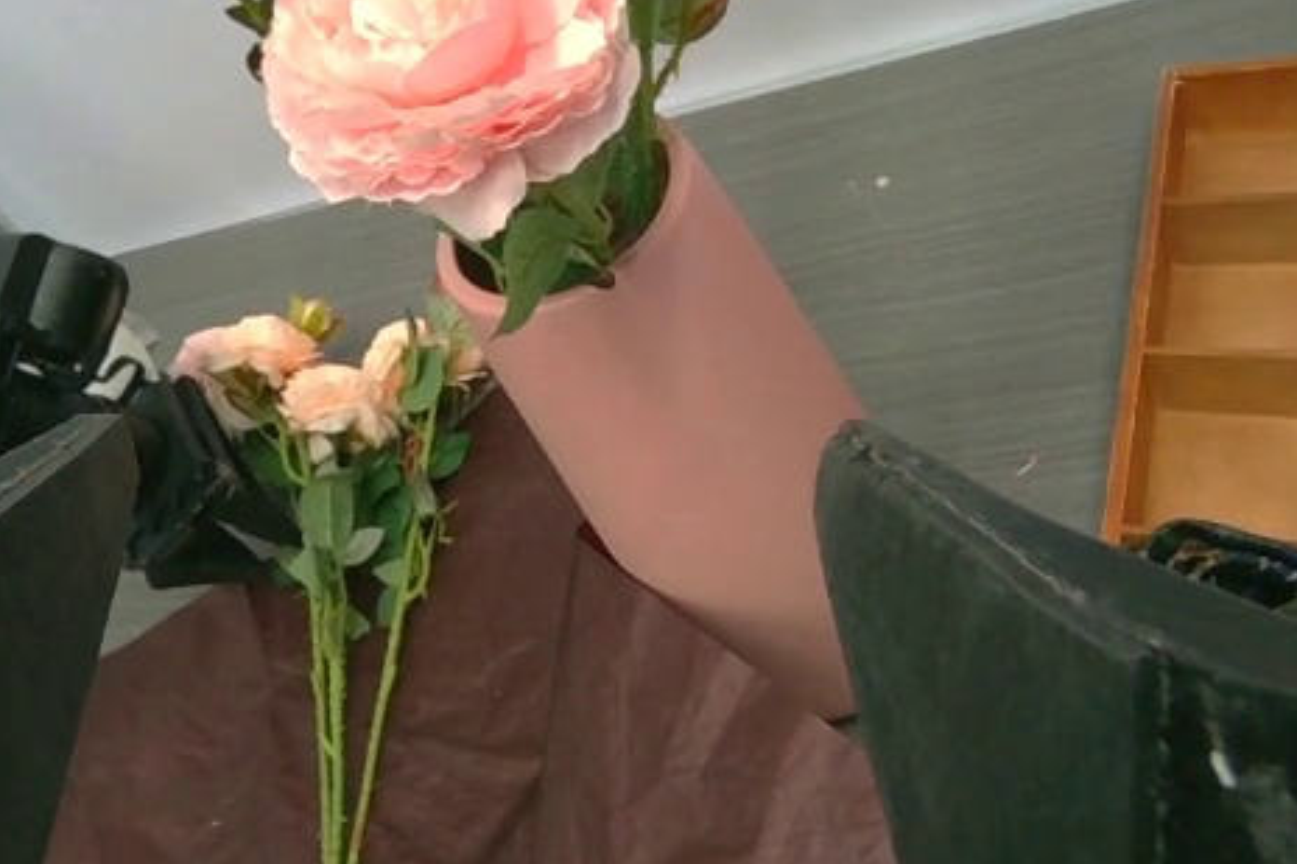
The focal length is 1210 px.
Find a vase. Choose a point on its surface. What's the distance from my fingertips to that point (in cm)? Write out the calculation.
Where the fingertips would meet: at (464, 447), depth ≈ 14.9 cm
Vase: at (672, 376), depth ≈ 36.9 cm
Ahead = object depth - fingertip depth = 36.9 - 14.9 = 22.0 cm
Right of the fingertips ≈ 5.9 cm
Down from the fingertips ≈ 0.5 cm
Distance = √(ahead² + right² + down²) = √(22.0² + 5.9² + 0.5²) = 22.8 cm
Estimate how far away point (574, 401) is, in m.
0.379
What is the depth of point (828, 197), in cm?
71.0
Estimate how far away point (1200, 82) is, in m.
0.581
